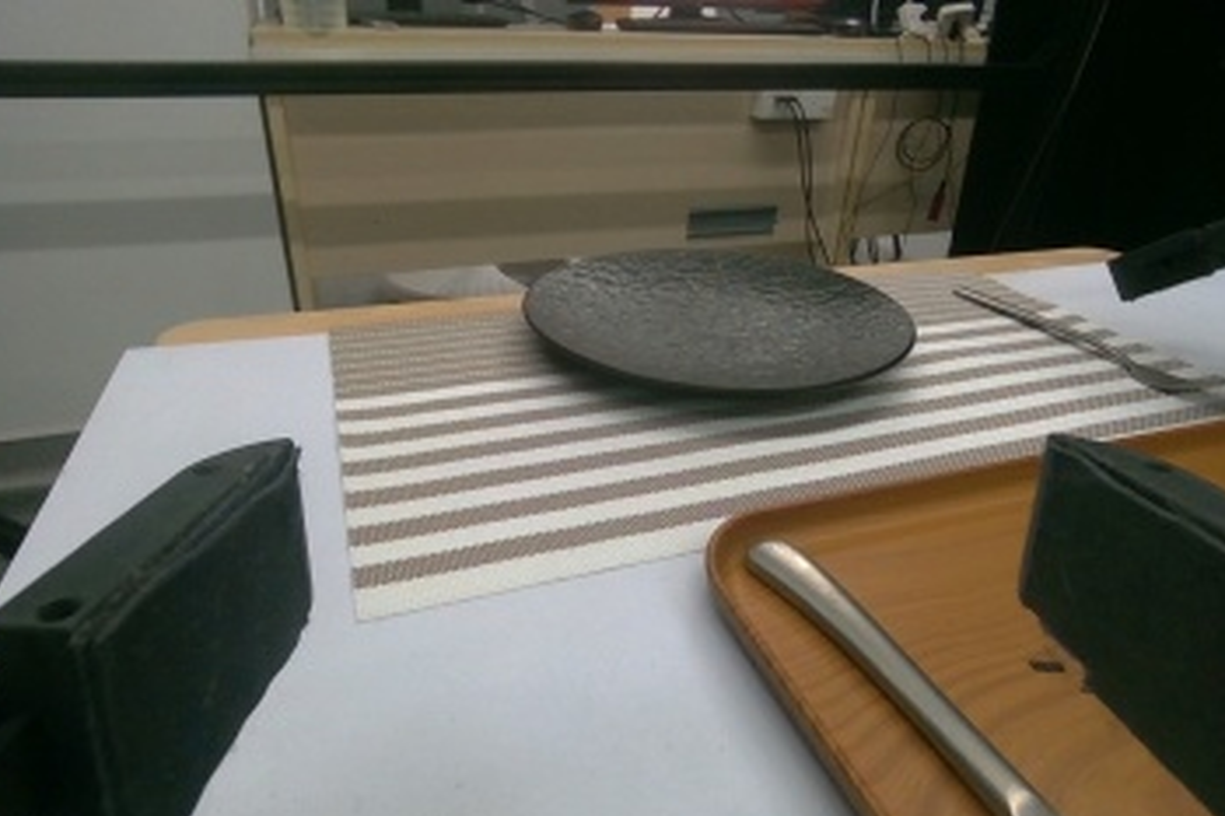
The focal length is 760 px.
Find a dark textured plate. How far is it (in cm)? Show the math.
Location: (733, 323)
Edges: (525, 309), (913, 332)
Apparent size = √((913 - 525)² + (332 - 309)²) = 389 px
Real size ≈ 20.0 cm
Distance = focal length · real size / apparent size = 760 · 20.0 / 389 = 39.1 cm
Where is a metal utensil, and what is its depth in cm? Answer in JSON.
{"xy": [778, 569], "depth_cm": 24.3}
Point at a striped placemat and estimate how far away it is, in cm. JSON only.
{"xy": [537, 474], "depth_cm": 30.3}
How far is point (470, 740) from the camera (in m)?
0.19
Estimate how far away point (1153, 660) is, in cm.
7.4
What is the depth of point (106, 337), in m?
1.32
